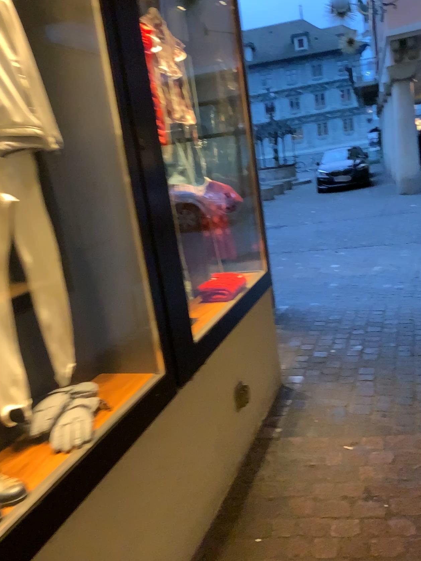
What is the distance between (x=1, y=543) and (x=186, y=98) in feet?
6.66

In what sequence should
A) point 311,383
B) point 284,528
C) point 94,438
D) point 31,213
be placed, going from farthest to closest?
point 311,383 → point 284,528 → point 31,213 → point 94,438

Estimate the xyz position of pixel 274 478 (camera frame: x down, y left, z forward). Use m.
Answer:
(0.82, -0.27, 2.21)

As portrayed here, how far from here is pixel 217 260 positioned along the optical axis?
2914 mm

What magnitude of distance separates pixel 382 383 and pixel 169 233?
1.74 meters

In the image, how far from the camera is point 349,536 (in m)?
1.82

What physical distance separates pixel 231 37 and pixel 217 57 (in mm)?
349

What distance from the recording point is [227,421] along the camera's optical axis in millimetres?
2192

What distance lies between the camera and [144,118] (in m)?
1.69

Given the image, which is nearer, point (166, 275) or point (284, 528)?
point (166, 275)

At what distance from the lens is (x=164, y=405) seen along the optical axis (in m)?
1.72

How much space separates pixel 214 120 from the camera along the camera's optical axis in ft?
13.0

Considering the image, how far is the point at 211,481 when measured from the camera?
79.5 inches

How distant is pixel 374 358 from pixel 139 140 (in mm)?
2224

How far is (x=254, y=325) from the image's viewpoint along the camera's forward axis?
253 cm

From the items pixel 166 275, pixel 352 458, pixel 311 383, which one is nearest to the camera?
pixel 166 275

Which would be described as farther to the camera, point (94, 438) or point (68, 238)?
point (68, 238)

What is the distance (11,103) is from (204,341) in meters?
1.05

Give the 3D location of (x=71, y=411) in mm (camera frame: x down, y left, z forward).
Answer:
(355, 377, 1446)

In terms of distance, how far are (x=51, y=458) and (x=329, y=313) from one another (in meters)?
3.30

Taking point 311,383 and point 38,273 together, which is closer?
point 38,273

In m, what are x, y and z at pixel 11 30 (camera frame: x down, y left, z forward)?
(-0.66, 0.52, 1.38)

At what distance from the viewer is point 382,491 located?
2.02 meters
